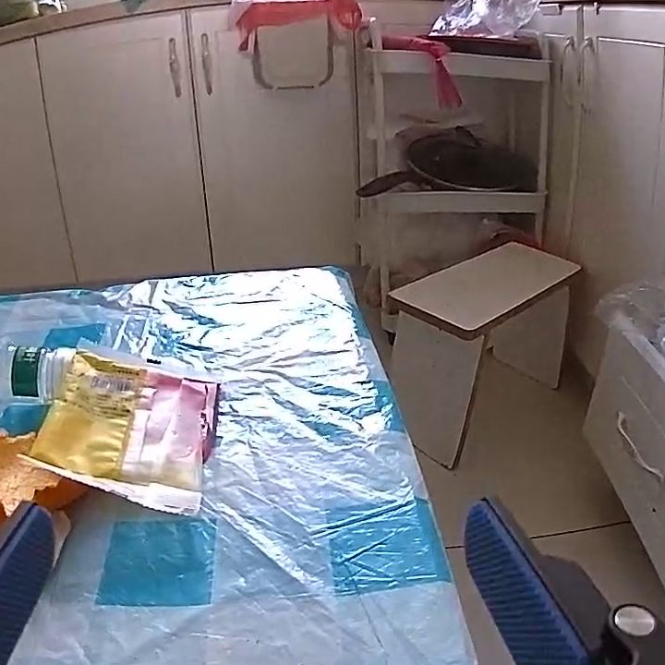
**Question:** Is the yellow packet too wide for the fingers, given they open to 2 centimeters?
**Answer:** Yes.

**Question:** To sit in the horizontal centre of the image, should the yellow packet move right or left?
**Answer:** Right.

